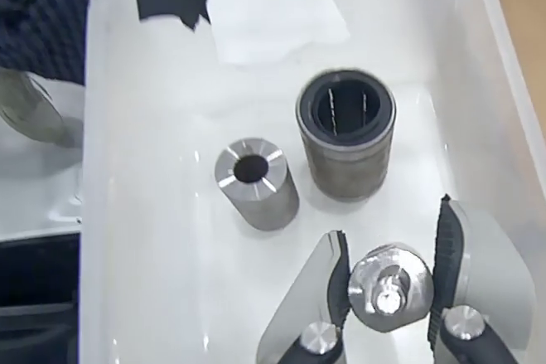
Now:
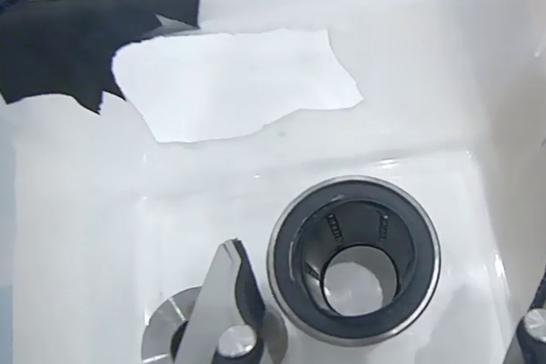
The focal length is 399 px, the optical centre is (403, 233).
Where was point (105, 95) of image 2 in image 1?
[200, 18]
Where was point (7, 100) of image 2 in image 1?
[141, 18]
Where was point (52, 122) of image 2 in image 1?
[161, 42]
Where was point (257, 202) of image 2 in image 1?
[277, 116]
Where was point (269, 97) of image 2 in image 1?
[293, 30]
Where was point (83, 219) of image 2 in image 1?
[155, 125]
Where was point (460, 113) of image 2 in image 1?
[415, 54]
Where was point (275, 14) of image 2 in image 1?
out of view
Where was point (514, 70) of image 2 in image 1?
[444, 17]
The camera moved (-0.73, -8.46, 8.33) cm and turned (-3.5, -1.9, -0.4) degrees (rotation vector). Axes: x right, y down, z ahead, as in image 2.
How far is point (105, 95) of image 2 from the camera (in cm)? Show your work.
In image 1: (200, 18)
Lens distortion: too large to triangulate
Depth ≈ 12.5 cm
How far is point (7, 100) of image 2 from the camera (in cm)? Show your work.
In image 1: (141, 18)
Lens distortion: too large to triangulate
Depth ≈ 11.7 cm
